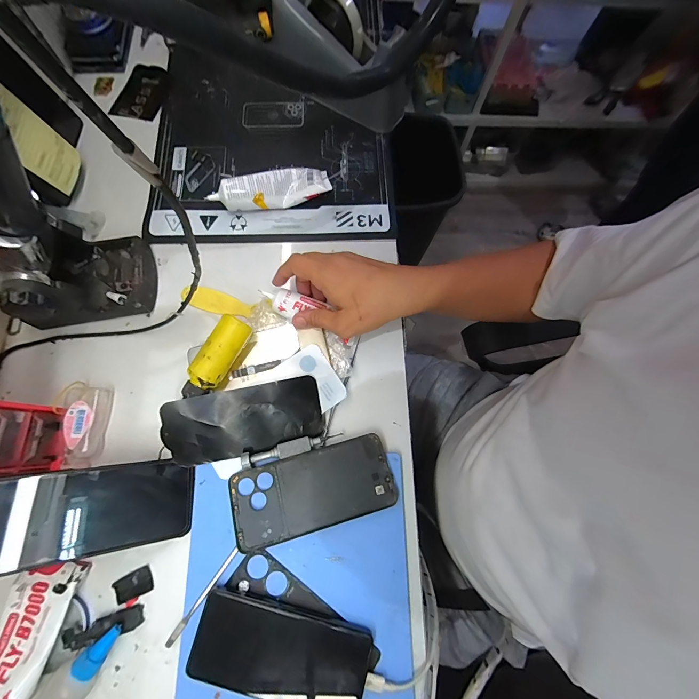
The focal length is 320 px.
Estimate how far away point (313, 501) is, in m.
0.330
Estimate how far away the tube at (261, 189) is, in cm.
42.3
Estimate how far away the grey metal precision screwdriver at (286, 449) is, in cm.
34.2
